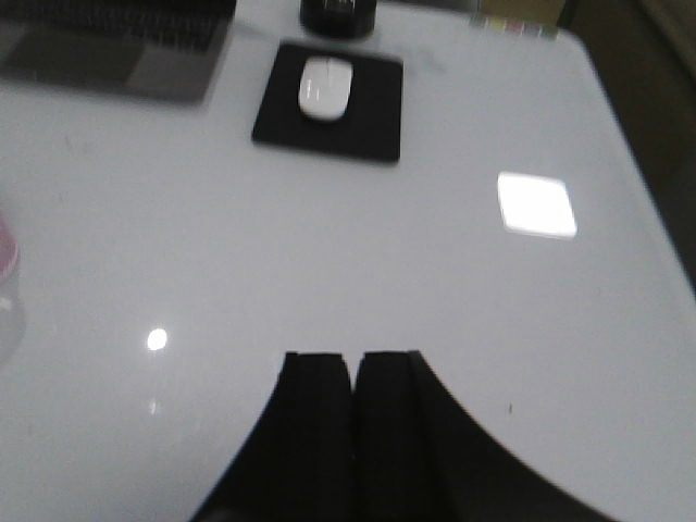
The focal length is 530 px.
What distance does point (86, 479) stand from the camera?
347mm

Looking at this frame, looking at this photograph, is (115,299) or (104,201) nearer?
(115,299)

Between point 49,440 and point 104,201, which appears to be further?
point 104,201

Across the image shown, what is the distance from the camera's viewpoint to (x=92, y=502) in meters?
0.338

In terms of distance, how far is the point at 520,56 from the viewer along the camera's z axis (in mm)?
787

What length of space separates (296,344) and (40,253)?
0.758 ft

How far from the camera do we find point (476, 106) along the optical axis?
2.279 feet

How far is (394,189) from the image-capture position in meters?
0.568

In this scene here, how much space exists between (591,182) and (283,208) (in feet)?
1.172

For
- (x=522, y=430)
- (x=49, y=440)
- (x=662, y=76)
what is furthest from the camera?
(x=662, y=76)

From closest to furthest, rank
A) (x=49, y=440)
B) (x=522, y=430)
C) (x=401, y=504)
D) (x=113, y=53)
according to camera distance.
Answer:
(x=401, y=504)
(x=49, y=440)
(x=522, y=430)
(x=113, y=53)

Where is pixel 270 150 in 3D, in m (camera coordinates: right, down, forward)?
(-0.081, -0.107, 0.584)

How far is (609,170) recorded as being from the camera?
63.8 centimetres

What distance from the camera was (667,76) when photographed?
114.8 cm

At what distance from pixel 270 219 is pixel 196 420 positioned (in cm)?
20.5

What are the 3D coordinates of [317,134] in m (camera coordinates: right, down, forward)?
(-0.031, -0.130, 0.609)

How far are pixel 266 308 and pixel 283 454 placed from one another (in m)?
0.372

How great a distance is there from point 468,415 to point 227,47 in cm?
70.3

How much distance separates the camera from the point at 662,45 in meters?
1.172

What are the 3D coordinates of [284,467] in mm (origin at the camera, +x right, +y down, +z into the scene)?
(-9, 32, 78)

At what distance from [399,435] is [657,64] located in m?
1.359

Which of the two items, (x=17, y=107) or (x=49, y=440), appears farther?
(x=17, y=107)

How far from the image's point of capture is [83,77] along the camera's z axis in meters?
0.609
